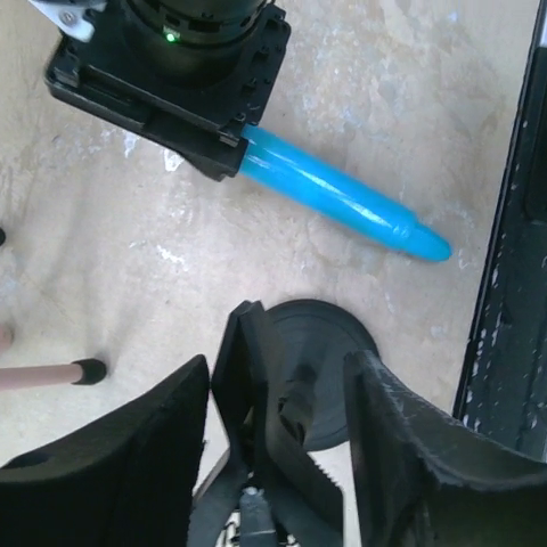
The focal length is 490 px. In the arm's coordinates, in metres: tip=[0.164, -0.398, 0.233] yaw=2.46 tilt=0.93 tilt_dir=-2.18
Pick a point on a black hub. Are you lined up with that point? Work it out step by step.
Black hub: pixel (321, 333)
Going straight down, the gripper lands at: (284, 360)
Gap right in the image: about -0.002 m
Gap up in the image: about 0.005 m
Image right, in the arm's axes = (cos(yaw), sin(yaw)) = (cos(2.46), sin(2.46)) = (-0.777, 0.630)
Image up, in the arm's axes = (-sin(yaw), cos(yaw)) = (-0.630, -0.777)
Move = gap right * image right + gap up * image up = -0.002 * (-0.777, 0.630) + 0.005 * (-0.630, -0.777) = (-0.002, -0.005) m
Target = tip + move = (0.164, -0.398) + (-0.002, -0.005) = (0.162, -0.403) m
Length of the move = sqrt((-0.002)^2 + (-0.005)^2) = 0.005 m
Lined up (within 0.02 m)? 0.005 < 0.02, so yes
